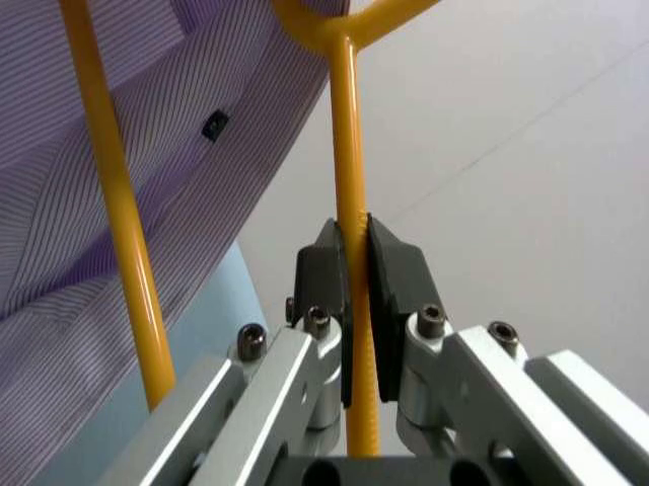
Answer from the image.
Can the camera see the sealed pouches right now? no
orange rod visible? yes
